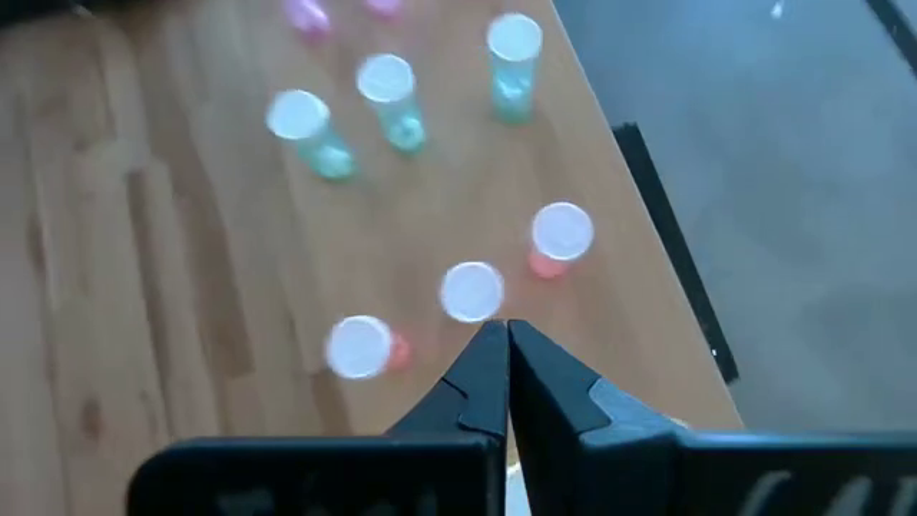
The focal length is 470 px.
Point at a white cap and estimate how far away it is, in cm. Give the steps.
Pixel: (473, 280)
Edges: (440, 292), (503, 292)
Apparent size = 503 - 440 = 63 px
Real size ≈ 2.7 cm
Distance = focal length × real size / apparent size = 470 × 2.7 / 63 = 20.1 cm
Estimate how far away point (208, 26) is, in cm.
48.6
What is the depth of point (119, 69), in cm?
48.1
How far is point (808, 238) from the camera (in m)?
1.23
